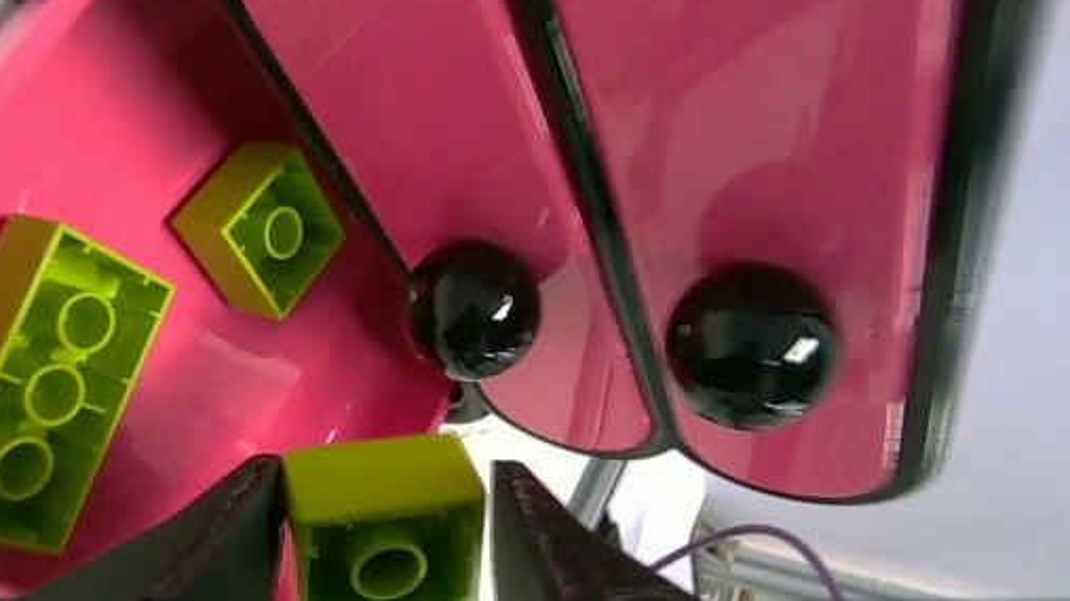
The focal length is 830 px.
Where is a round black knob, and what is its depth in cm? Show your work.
Pixel: (471, 311)
Opposite edges: (431, 256), (520, 360)
Size in pixels = sqrt((520 - 431)**2 + (360 - 256)**2) = 137 px
True size ~ 2.9 cm
Distance = focal length * true size / size in pixels = 830 * 2.9 / 137 = 17.6 cm
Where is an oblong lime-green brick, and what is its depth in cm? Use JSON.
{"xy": [26, 386], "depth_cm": 16.4}
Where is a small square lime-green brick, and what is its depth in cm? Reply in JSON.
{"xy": [262, 226], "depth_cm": 20.6}
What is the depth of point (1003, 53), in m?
0.10
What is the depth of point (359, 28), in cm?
14.0
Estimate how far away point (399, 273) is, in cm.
20.6
